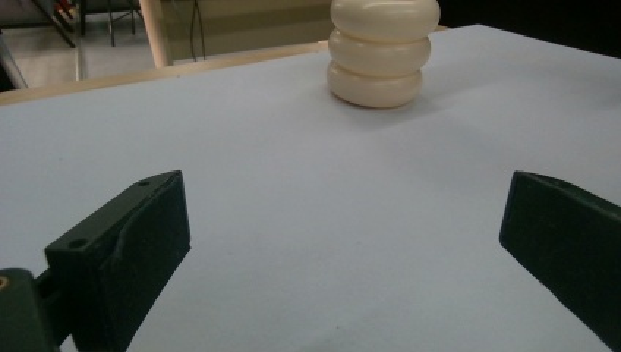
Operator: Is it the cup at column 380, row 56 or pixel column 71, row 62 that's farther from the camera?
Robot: I'd go with pixel column 71, row 62.
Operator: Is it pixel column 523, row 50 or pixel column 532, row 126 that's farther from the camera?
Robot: I'd go with pixel column 523, row 50.
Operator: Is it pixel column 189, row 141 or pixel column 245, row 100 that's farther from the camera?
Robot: I'd go with pixel column 245, row 100.
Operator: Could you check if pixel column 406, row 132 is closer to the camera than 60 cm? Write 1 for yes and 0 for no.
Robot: 1
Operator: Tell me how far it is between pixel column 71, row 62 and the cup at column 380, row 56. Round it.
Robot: They're about 288 cm apart.
